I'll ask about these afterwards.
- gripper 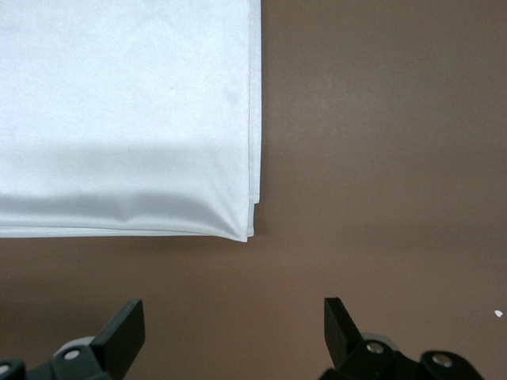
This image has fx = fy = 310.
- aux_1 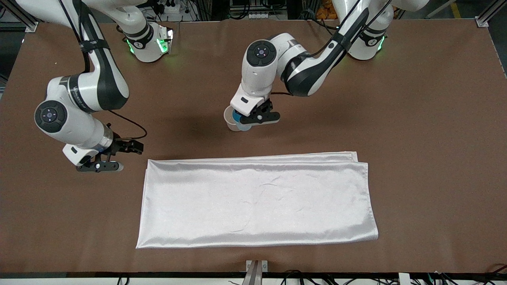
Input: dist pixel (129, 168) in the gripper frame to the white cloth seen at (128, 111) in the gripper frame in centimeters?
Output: 5.9
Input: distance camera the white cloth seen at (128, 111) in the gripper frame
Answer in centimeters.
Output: 31.5
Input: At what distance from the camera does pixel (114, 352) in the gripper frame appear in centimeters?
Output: 11.7
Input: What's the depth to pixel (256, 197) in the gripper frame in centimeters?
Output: 32.9
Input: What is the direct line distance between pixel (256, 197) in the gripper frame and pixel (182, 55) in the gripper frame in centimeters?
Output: 16.2
